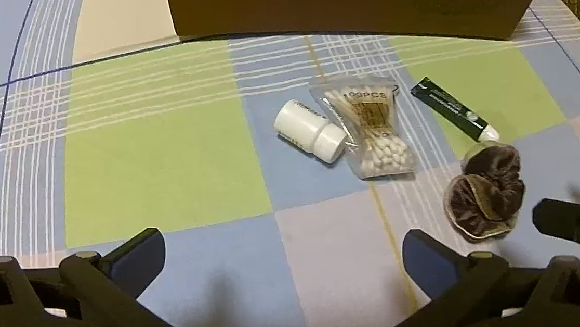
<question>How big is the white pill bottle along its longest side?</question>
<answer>About 0.05 m</answer>
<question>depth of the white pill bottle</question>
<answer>About 0.26 m</answer>
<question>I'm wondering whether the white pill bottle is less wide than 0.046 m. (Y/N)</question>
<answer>Y</answer>
